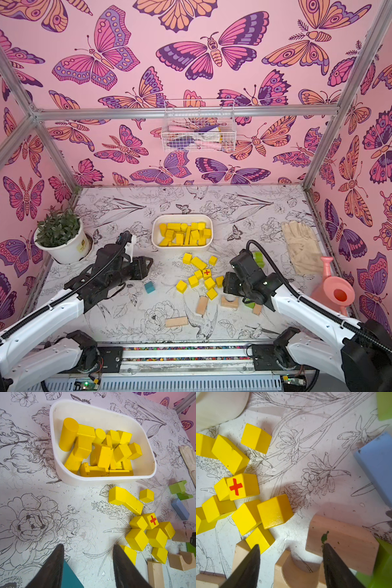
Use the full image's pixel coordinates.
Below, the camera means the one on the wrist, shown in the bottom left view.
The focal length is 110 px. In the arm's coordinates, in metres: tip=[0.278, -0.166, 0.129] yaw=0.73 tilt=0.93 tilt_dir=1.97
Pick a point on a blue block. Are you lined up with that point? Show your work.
Blue block: pixel (180, 509)
Going straight down, the gripper lands at: (62, 543)
Error right in the image ~ 0.343 m
Error up in the image ~ 0.082 m
Image right, in the arm's axes = (cos(yaw), sin(yaw)) = (cos(0.73), sin(0.73)) = (0.745, 0.667)
Image up, in the arm's axes = (-sin(yaw), cos(yaw)) = (-0.667, 0.745)
Move = error right * image right + error up * image up = 0.343 * (0.745, 0.667) + 0.082 * (-0.667, 0.745) = (0.201, 0.290) m
Target = tip + move = (0.278, -0.166) + (0.201, 0.290) = (0.479, 0.124) m
Length of the move = sqrt(0.201**2 + 0.290**2) = 0.353 m
Lined up (within 0.02 m)? 0.353 >= 0.02, so no
